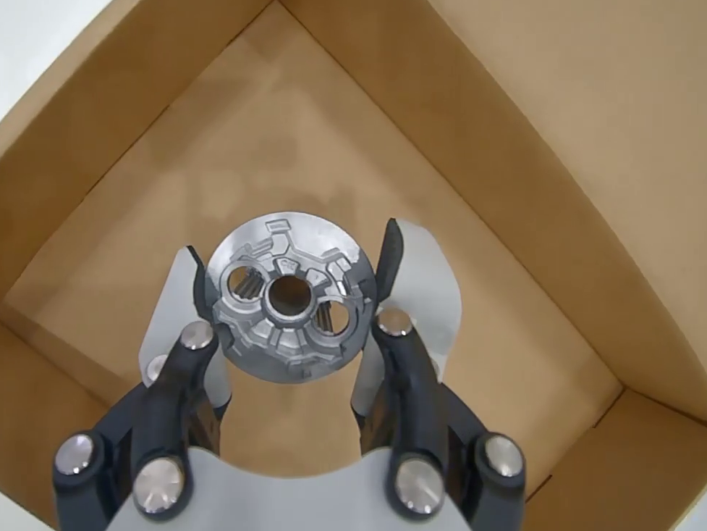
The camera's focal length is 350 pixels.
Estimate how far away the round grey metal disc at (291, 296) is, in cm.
11.1
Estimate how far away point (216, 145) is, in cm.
16.7
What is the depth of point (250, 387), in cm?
17.7
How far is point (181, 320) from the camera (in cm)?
9.4
